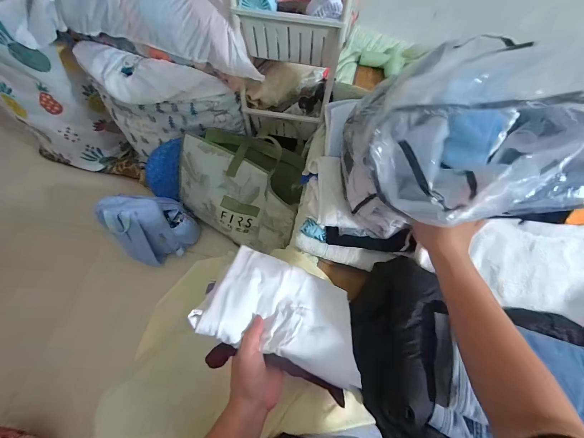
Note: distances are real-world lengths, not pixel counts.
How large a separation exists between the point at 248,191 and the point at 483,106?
2.318ft

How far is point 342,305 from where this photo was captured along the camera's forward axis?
45.5 cm

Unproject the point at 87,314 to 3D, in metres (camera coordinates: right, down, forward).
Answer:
(-0.960, 0.447, 1.219)

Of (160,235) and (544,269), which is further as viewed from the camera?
(160,235)

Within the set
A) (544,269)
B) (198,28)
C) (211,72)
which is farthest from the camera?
(211,72)

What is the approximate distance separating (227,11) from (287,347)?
0.69 meters

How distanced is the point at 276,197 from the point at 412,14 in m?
0.75

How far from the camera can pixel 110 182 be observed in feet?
5.05

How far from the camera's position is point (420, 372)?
1.388ft

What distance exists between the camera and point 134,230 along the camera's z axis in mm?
892

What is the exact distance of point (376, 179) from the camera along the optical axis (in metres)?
0.35

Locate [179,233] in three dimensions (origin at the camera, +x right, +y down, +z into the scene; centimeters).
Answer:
(-42.9, 5.5, 99.1)

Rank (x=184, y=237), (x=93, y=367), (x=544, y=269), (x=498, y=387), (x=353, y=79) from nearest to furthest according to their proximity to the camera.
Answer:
(x=498, y=387), (x=544, y=269), (x=353, y=79), (x=184, y=237), (x=93, y=367)

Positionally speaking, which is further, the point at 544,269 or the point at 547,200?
the point at 544,269

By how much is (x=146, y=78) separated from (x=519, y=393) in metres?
0.98

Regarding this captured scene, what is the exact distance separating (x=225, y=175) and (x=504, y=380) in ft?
2.63

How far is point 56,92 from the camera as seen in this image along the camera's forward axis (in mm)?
884

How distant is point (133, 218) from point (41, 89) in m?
0.53

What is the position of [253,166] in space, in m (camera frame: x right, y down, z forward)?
(-0.125, -0.171, 0.845)

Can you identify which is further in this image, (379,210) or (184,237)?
(184,237)

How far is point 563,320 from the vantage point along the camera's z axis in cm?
47.7

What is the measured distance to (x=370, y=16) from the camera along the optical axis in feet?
2.83

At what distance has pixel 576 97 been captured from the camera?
0.827ft
